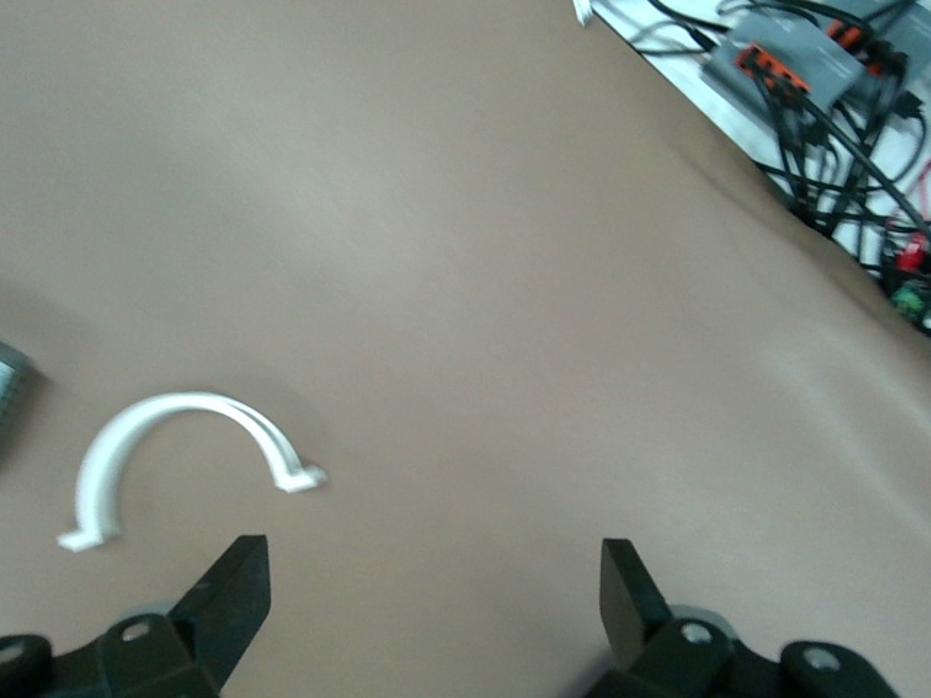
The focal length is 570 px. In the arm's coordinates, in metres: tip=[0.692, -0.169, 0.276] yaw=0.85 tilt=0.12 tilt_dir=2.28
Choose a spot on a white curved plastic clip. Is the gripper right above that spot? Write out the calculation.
White curved plastic clip: at (191, 402)
Going straight down, the gripper lands at: (452, 445)
Gap right in the image ≈ -0.202 m
Gap up in the image ≈ 0.039 m
Image right, in the arm's axes = (cos(yaw), sin(yaw)) = (cos(0.85), sin(0.85)) = (0.660, 0.751)
Image up, in the arm's axes = (-sin(yaw), cos(yaw)) = (-0.751, 0.660)
Move = gap right × image right + gap up × image up = -0.202 × (0.660, 0.751) + 0.039 × (-0.751, 0.660) = (-0.163, -0.126) m
New position = tip + move = (0.692, -0.169) + (-0.163, -0.126) = (0.529, -0.295) m
Distance to move = √((-0.163)² + (-0.126)²) = 0.206 m
Lined up (within 0.02 m)? 0.206 ≥ 0.02, so no
